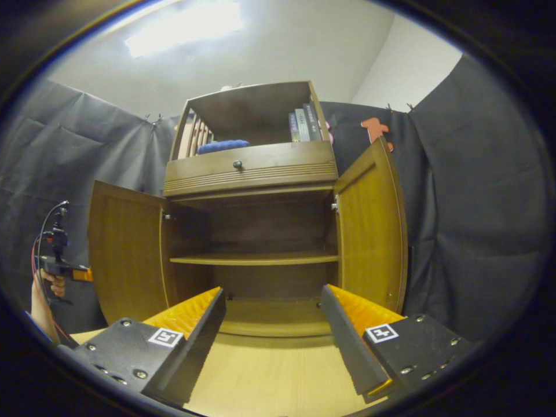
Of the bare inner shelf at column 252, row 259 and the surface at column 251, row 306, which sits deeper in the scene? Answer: surface at column 251, row 306
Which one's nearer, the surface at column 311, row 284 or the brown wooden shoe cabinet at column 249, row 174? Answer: brown wooden shoe cabinet at column 249, row 174
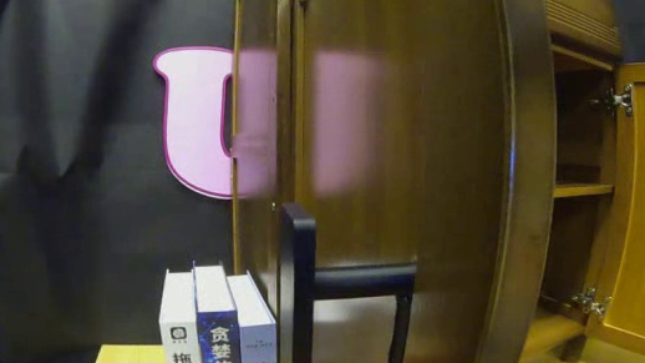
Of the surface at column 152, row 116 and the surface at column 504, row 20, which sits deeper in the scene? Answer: surface at column 152, row 116
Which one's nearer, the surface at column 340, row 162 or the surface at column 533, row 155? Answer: surface at column 533, row 155
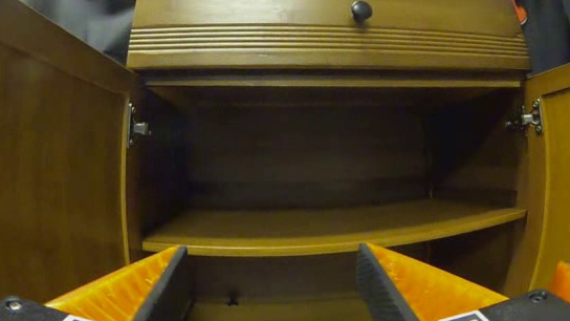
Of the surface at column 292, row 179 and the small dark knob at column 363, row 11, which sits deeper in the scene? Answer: surface at column 292, row 179
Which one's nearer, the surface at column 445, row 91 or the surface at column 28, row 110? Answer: surface at column 28, row 110
